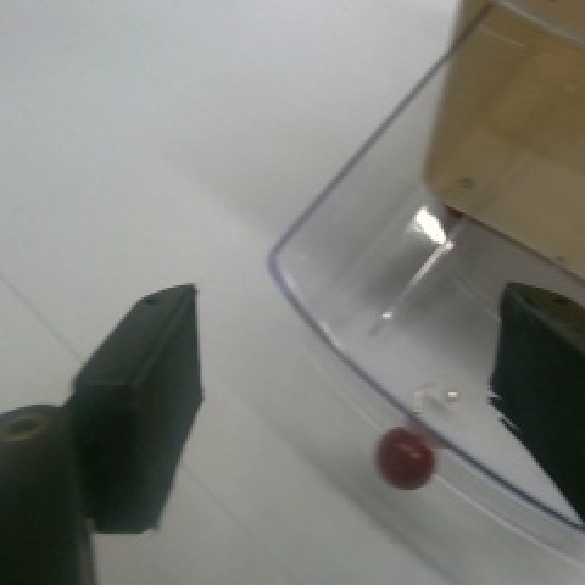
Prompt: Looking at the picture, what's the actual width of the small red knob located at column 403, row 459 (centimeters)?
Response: Approx. 1.6 cm

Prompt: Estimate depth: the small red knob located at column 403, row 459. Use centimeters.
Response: Approx. 14.4 cm

